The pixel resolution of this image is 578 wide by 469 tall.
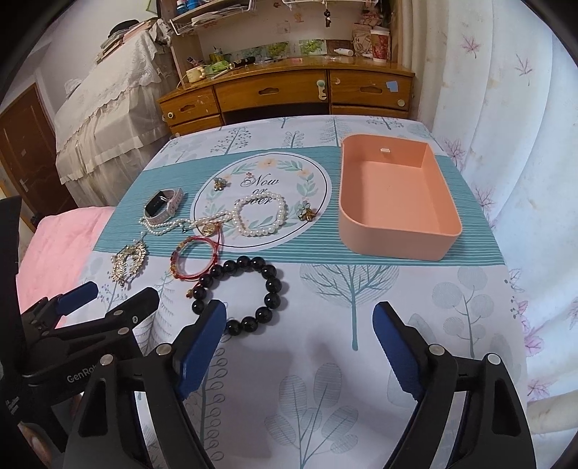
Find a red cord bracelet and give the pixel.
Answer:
(195, 258)

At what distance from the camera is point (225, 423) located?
0.14 meters

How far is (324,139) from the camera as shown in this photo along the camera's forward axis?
1.223 feet

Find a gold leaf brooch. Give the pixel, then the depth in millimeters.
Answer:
[128,262], 262 millimeters

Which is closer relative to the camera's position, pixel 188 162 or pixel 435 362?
pixel 435 362

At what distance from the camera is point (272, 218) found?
27.1 cm

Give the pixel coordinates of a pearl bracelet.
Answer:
(258, 215)

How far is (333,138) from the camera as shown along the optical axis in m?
0.37

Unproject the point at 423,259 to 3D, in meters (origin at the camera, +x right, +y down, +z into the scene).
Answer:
(0.134, 0.012, 0.212)

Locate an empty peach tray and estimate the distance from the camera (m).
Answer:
(397, 235), 0.188 m

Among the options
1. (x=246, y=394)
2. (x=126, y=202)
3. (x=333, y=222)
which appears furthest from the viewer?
(x=126, y=202)

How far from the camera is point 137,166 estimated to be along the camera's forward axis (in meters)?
1.02

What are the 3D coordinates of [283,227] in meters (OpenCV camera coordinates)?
(-0.018, -0.025, 0.260)

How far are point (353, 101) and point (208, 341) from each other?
965 millimetres

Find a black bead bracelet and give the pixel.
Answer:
(240, 290)

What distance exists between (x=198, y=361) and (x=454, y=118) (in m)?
0.73

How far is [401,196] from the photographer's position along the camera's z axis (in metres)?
0.27

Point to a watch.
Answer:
[163,206]

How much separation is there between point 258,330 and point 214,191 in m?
0.23

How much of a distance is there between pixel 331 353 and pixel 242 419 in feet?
0.33

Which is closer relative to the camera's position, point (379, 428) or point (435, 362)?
point (435, 362)

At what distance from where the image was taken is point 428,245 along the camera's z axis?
0.626 ft

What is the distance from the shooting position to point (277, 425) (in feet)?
0.46
